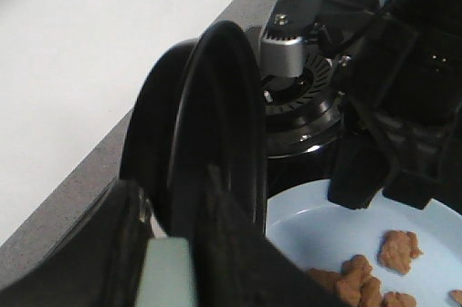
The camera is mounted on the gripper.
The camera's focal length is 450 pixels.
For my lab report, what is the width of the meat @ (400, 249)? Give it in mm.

About 25 mm across.

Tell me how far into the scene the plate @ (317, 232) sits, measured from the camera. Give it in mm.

Approximately 332 mm.

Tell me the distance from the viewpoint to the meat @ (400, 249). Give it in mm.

Approximately 320 mm.

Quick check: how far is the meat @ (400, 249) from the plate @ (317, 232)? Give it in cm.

Close to 5.6 cm.

